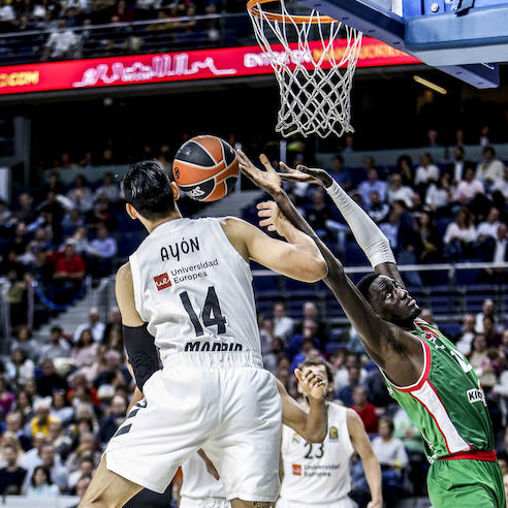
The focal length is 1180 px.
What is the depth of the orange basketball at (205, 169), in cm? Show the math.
Edges: (205, 135), (205, 203)
Actual span ≈ 28.2 cm
Span in pixels = 203 - 135 = 68 px
Distance = focal length · actual span / span in pixels = 1180 · 28.2 / 68 = 489.4 cm
